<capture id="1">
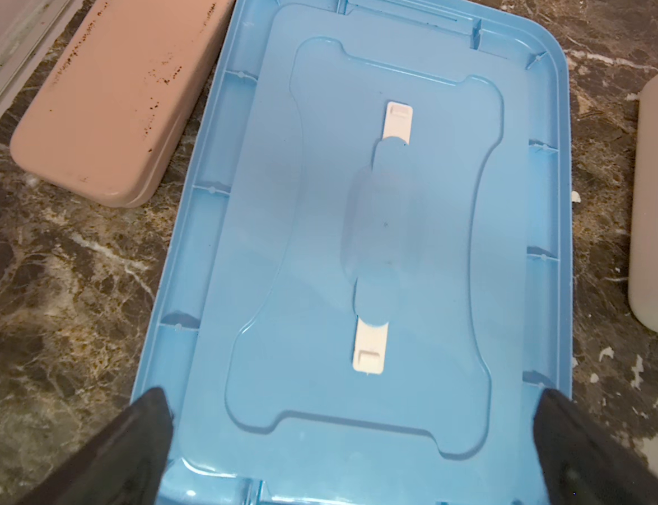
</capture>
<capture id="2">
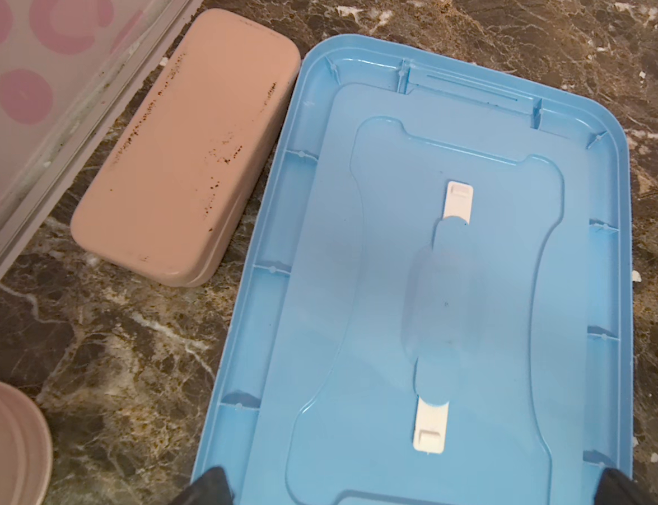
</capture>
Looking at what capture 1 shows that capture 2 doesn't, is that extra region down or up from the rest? Down.
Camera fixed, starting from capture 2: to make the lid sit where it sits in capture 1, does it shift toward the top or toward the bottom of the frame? Toward the top.
